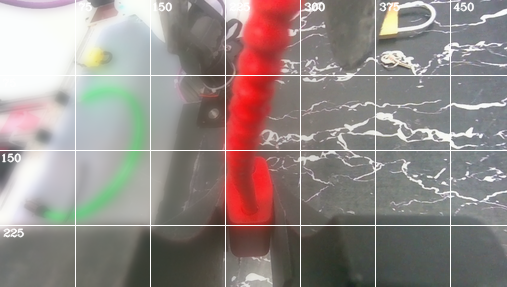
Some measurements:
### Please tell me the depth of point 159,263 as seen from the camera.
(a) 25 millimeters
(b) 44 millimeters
(b) 44 millimeters

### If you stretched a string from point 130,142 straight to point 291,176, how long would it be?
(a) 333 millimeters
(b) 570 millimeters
(a) 333 millimeters

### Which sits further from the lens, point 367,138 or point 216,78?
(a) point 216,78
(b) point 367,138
(a) point 216,78

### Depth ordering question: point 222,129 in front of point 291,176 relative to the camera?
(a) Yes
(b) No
(b) No

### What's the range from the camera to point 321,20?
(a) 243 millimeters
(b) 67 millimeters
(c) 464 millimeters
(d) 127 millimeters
(c) 464 millimeters

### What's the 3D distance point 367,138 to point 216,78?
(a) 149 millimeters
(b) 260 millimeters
(b) 260 millimeters

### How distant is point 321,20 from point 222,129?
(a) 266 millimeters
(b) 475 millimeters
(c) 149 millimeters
(a) 266 millimeters

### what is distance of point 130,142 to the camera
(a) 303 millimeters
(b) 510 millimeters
(b) 510 millimeters

